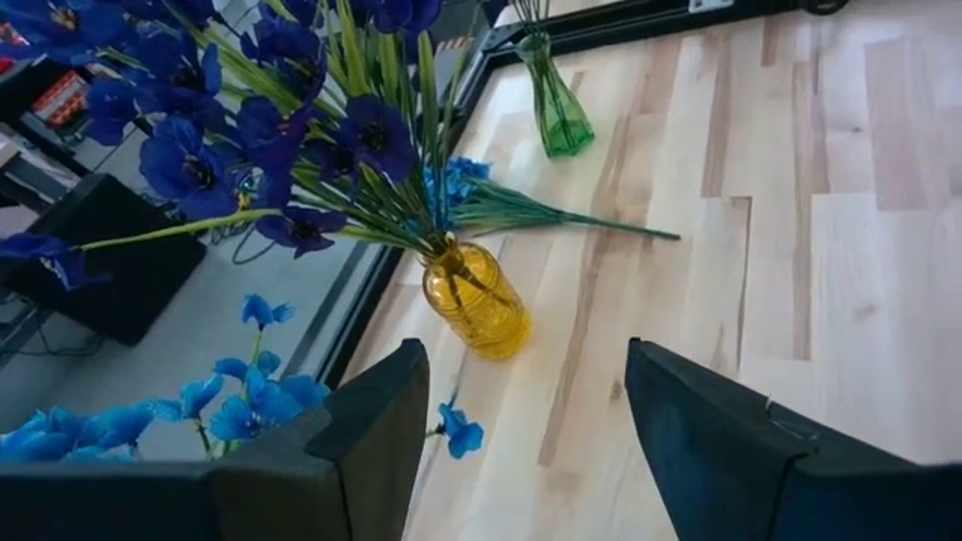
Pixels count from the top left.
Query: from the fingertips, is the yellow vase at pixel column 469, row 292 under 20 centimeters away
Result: No
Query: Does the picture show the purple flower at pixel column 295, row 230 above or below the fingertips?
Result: Above
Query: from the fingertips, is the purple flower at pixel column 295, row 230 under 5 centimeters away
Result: No
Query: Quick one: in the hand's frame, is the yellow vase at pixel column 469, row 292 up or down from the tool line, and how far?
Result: Down by 8.8 centimeters
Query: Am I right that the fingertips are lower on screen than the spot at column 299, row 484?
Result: No
